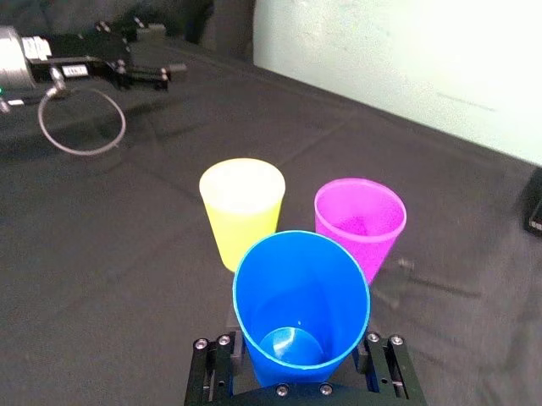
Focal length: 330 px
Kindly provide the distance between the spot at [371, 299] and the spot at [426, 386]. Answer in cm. Roughly 7.2 cm.
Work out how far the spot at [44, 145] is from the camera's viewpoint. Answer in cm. About 43.5 cm from the camera.
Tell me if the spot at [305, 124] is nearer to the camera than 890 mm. yep
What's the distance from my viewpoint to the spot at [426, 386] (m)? 0.224 m or so.
